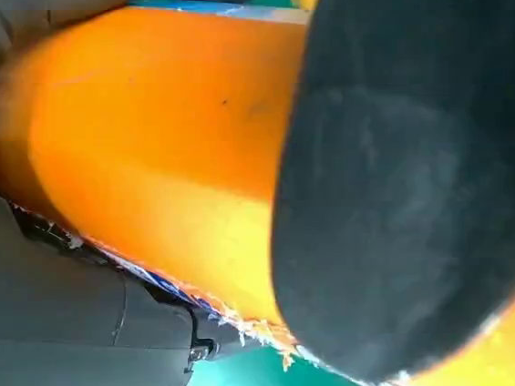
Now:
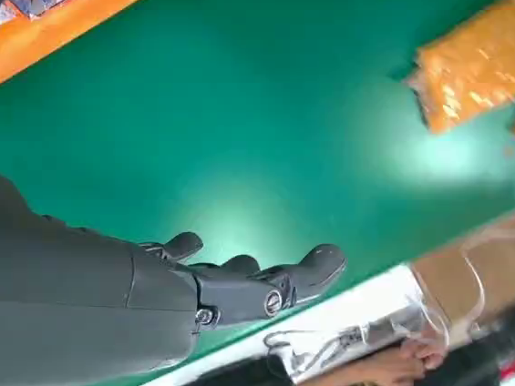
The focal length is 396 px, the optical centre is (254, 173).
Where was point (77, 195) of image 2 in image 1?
out of view
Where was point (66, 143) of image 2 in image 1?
out of view
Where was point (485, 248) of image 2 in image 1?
out of view
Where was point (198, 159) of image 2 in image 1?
out of view
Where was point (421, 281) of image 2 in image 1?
out of view
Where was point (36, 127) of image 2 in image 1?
out of view
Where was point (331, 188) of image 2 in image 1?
out of view
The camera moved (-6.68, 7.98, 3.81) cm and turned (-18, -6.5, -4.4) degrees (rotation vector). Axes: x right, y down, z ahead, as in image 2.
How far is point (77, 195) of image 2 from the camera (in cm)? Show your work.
In image 1: out of view, so can't triangulate
Depth: about 35.2 cm
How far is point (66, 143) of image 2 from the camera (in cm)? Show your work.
In image 1: out of view, so can't triangulate
Depth: about 30.4 cm
